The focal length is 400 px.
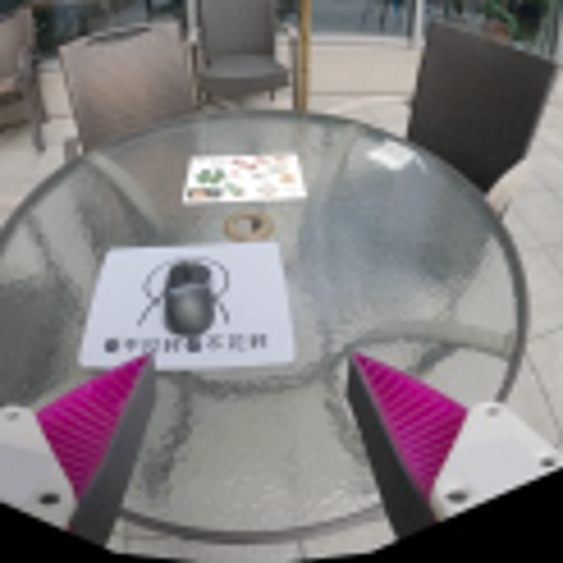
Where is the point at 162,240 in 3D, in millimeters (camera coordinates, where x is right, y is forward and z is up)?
(-186, 609, 62)

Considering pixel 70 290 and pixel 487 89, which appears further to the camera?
pixel 487 89

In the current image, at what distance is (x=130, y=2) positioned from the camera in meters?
2.320

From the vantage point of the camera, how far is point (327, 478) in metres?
0.377

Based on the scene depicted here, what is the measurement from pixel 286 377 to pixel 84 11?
10.555 ft

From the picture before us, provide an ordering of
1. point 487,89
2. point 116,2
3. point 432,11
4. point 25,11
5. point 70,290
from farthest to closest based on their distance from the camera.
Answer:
1. point 432,11
2. point 116,2
3. point 25,11
4. point 487,89
5. point 70,290

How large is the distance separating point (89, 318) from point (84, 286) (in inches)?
2.57

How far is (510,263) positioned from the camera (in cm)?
57.6

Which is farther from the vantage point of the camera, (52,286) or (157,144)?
(157,144)

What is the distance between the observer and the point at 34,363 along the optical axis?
44.2cm

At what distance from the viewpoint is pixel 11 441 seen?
0.083 meters

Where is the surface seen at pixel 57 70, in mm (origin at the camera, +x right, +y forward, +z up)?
(-1749, 2445, 1583)

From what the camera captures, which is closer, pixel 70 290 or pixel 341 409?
pixel 341 409

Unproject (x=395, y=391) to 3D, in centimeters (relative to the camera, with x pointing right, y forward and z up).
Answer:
(3.9, 13.1, -3.9)

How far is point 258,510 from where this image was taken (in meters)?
0.354

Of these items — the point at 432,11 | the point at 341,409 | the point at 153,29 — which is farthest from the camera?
the point at 432,11

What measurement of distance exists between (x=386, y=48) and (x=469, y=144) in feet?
6.675

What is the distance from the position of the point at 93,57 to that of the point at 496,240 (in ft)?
4.746

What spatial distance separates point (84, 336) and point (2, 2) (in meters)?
3.576

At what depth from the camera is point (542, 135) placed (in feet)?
8.417

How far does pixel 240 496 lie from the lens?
1.196ft

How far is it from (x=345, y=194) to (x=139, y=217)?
14.35 inches

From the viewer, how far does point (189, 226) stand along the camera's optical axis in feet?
2.081
